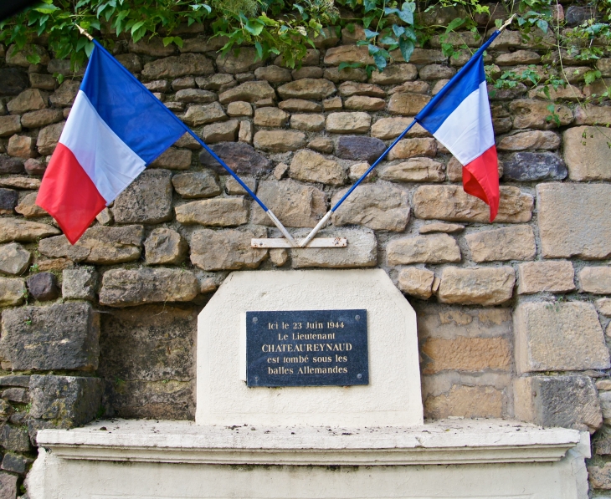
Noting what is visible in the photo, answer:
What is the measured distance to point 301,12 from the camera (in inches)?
104

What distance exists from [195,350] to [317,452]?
782 millimetres

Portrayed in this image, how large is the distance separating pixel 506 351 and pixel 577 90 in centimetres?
129

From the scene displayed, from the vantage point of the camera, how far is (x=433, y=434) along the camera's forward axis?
88.7 inches

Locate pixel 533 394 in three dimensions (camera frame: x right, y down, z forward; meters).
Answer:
(0.97, 0.61, 2.44)

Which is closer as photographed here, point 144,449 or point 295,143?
point 144,449

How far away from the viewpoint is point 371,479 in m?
2.30

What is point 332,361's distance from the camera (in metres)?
2.49

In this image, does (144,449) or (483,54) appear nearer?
(144,449)

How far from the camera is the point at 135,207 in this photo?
2.65m

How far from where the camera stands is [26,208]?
2.68 metres

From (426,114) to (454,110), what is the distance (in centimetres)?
12

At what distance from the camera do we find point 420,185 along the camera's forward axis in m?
2.67

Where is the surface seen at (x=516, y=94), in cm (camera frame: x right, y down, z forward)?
(100, -74, 274)

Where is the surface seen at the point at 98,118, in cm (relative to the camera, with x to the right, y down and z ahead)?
(-86, -55, 240)

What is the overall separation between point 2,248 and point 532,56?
2.65 metres

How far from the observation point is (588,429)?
7.83 ft

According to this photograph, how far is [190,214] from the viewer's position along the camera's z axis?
8.66 feet

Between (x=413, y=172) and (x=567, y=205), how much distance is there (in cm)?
71

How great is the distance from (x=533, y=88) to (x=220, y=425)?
212 cm
